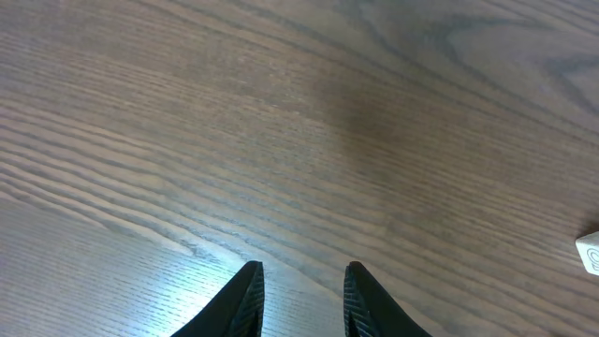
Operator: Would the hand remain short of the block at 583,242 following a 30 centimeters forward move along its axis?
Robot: No
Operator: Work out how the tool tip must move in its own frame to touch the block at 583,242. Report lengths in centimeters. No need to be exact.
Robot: The TCP reaches the block at 583,242 after a tool-frame translation of 24 centimeters to the right, 10 centimeters down and 13 centimeters forward.
